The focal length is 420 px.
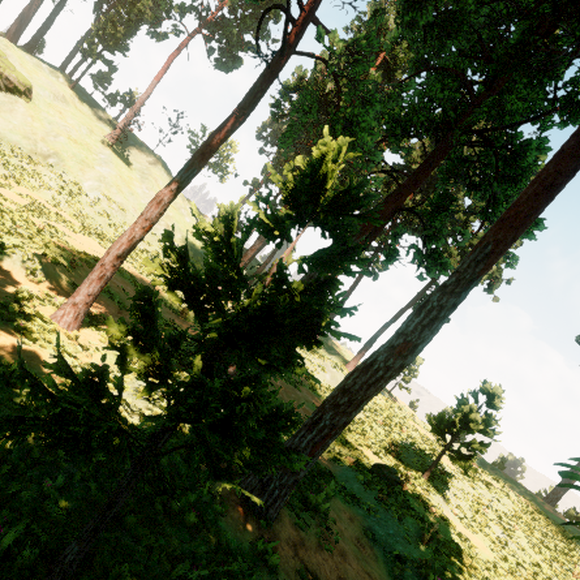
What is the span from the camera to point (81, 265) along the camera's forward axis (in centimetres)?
1709

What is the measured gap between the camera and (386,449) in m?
24.0

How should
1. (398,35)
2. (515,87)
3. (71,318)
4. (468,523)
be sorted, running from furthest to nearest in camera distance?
(468,523) > (398,35) > (515,87) > (71,318)

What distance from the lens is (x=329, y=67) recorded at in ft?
37.4

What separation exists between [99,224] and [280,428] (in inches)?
1284

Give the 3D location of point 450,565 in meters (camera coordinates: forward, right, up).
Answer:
(13.56, 4.96, -8.69)

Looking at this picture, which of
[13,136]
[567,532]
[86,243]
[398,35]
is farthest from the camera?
[13,136]

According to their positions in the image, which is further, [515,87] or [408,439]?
[408,439]

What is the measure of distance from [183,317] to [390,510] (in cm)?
1405

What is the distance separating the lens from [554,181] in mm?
9293

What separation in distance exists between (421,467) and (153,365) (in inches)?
901

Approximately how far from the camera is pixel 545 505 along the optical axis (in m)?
36.2

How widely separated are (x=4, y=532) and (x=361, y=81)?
12.7 meters

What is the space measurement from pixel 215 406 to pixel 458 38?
46.2 feet

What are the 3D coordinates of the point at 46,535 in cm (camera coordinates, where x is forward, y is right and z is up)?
(515, -324, -325)

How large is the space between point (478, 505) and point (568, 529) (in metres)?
11.8

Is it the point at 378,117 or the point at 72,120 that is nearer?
the point at 378,117

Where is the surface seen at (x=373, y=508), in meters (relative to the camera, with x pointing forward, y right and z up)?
(14.66, 2.80, -7.60)

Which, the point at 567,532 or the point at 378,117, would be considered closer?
the point at 378,117

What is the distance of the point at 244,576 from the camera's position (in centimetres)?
713

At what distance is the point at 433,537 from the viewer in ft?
47.2

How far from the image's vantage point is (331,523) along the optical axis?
1207 cm

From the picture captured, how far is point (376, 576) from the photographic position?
37.0 ft
